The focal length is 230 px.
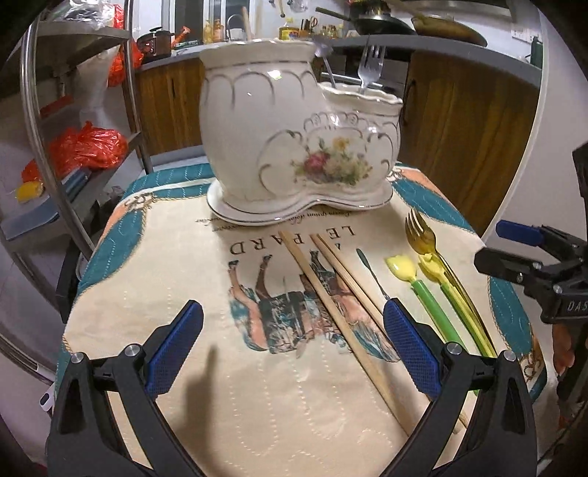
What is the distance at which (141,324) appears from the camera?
0.12 meters

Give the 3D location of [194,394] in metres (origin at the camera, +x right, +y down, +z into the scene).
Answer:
(-0.055, 0.087, 0.097)

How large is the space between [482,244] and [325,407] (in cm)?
24.2

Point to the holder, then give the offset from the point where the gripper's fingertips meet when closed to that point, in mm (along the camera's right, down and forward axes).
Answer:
[294, 136], offset (2, -102, 5)

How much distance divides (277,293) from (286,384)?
63 mm

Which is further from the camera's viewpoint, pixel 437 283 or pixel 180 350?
pixel 437 283

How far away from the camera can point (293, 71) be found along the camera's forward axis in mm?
111

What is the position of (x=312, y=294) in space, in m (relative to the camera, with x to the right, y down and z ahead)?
(0.015, 0.037, 0.153)

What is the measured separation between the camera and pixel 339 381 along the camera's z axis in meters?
0.11

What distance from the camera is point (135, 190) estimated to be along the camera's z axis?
0.23 meters

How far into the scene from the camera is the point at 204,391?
0.10 metres

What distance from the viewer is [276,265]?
0.17 metres

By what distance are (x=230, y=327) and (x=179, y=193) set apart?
0.17 m

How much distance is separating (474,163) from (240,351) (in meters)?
0.55

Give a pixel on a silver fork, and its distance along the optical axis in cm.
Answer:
(370, 66), 17.1 cm

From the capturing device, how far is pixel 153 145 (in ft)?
4.31

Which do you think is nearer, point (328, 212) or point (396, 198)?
point (328, 212)

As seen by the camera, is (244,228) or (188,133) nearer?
(244,228)

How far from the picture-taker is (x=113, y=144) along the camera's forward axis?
443mm
